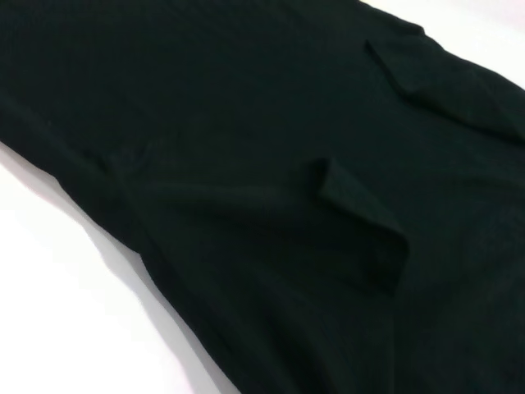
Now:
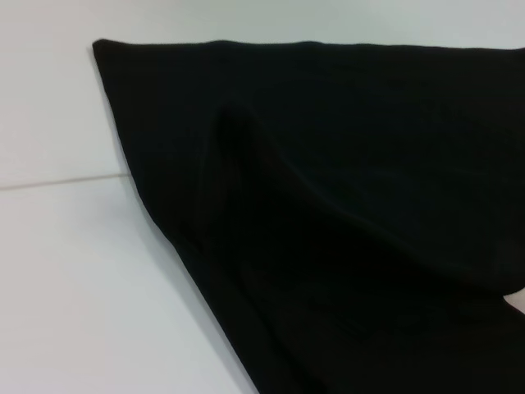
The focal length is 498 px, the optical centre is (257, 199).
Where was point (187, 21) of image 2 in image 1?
out of view
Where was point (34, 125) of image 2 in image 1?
out of view
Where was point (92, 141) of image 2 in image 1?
out of view
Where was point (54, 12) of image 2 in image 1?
out of view
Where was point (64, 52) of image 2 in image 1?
out of view
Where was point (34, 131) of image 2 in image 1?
out of view
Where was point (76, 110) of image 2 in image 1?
out of view
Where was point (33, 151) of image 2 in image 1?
out of view
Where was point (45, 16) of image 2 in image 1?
out of view
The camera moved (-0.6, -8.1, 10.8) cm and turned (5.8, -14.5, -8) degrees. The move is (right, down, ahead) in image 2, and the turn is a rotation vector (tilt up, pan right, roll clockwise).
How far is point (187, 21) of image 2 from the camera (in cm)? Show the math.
Match in image 1: out of view, so can't triangulate
Depth by eye ≈ 50.6 cm
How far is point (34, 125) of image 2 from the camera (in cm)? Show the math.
Match in image 1: out of view, so can't triangulate
Depth by eye ≈ 32.9 cm
